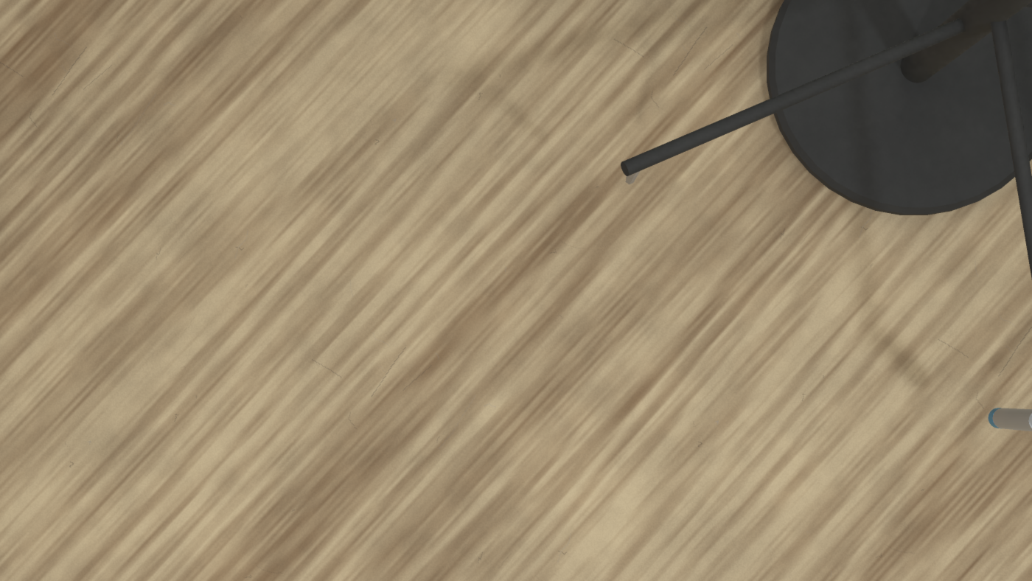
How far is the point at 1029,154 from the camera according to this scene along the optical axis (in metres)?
0.881

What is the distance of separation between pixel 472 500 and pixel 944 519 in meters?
0.243

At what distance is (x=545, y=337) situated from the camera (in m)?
0.890

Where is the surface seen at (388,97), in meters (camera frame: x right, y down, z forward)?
(-0.066, -0.101, 0.897)

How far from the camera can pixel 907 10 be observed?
2.903 ft

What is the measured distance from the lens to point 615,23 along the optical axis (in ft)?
2.949

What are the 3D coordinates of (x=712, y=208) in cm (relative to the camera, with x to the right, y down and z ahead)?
(10.2, -4.3, 89.3)

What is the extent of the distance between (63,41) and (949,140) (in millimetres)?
462

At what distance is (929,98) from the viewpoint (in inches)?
34.74

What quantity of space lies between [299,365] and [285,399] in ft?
0.063

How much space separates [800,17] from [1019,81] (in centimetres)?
11.7

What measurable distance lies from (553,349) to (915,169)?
0.207 metres

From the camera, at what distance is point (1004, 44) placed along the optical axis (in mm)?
733

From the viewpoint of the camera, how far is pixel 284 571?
34.78 inches

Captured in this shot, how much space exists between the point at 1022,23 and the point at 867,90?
0.286ft

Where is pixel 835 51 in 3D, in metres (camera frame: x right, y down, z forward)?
(0.164, -0.123, 0.884)

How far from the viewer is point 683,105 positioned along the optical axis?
896mm

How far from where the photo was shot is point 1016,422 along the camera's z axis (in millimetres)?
761
